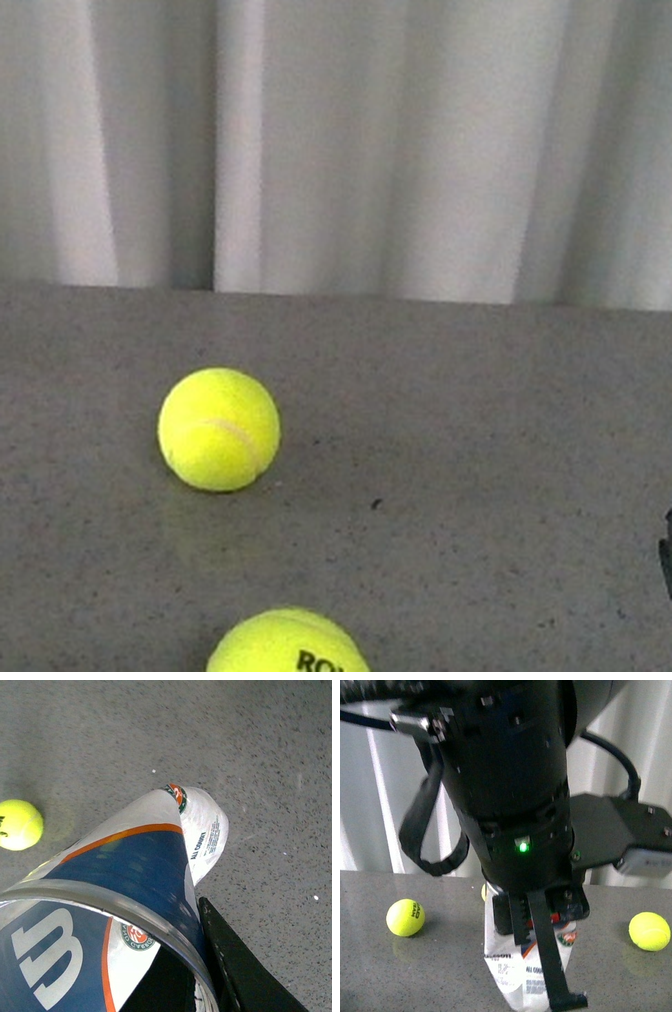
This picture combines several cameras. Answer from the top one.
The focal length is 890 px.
Input: How far is the surface at (366, 626) from me, looking through this camera in inches? Reply in plain English.
Output: The surface at (366, 626) is at a depth of 17.0 in.
Input: So how far away from us is the surface at (489, 213) in this picture in inches? Reply in plain English.
Output: The camera sees the surface at (489, 213) at a depth of 26.2 in.
Input: distance between the surface at (621, 262) and the surface at (478, 101) in inches? Reply in plain English.
Output: Measured in 3D, the distance from the surface at (621, 262) to the surface at (478, 101) is 7.7 in.
Input: the depth at the surface at (471, 52) in inches? Reply in plain English.
Output: The image puts the surface at (471, 52) at a depth of 23.7 in.
